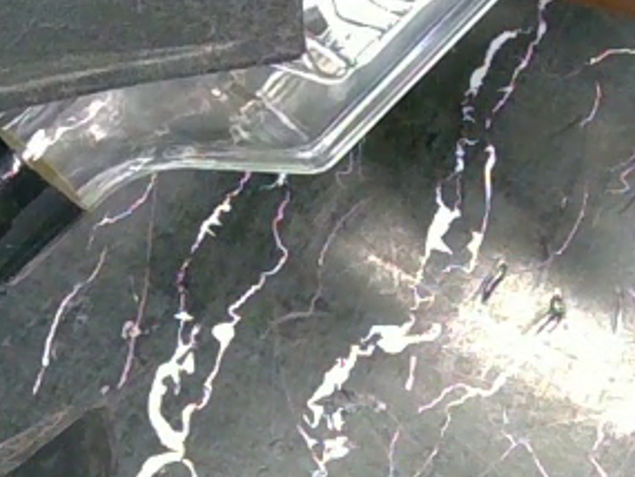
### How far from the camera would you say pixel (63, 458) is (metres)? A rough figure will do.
About 0.13 m.

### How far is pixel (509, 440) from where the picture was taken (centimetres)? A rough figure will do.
About 30 cm.

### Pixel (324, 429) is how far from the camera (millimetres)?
About 311 mm.

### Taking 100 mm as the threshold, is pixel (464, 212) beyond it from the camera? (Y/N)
Y.

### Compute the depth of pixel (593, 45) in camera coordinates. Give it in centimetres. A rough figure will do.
About 32 cm.

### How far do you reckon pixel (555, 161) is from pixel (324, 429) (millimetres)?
About 116 mm.

